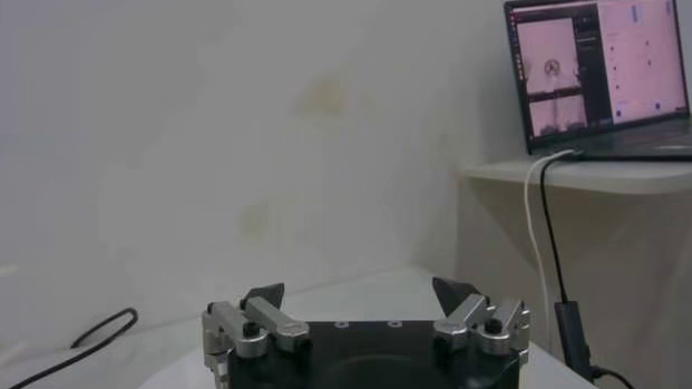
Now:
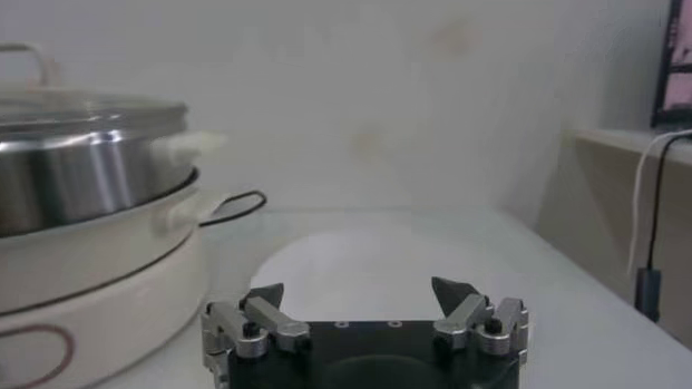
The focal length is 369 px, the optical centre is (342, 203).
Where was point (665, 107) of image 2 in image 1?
[536, 134]
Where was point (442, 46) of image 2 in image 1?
[311, 111]
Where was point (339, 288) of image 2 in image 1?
out of view
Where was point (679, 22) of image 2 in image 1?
[522, 57]
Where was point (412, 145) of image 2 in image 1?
[304, 216]
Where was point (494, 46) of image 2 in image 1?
[363, 103]
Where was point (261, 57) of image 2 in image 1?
[110, 153]
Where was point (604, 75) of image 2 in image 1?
[475, 114]
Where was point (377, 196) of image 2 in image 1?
[278, 280]
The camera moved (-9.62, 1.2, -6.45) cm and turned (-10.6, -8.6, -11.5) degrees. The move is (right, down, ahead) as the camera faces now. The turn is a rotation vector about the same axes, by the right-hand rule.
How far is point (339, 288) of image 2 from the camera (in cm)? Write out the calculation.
Match in image 1: out of view, so can't triangulate
Depth by eye ≈ 45.1 cm
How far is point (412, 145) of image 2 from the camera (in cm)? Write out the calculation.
Match in image 1: (304, 216)
Lens distortion: small
Corrected for the turn = (304, 216) rotated by (10.6, 8.6, 11.5) degrees = (364, 145)
Disparity in x = 364 − 412 = -48 px
Pixels from centre = 364 − 342 = 22 px
Depth = (focal length × move right − pixels from centre × move ahead) ÷ disparity = (369 × (-9.62) − 22 × (-6.45)) ÷ (-48) = (-3549.78 − (-141.9)) ÷ (-48) = -3407.88 ÷ (-48) = 71.0 cm
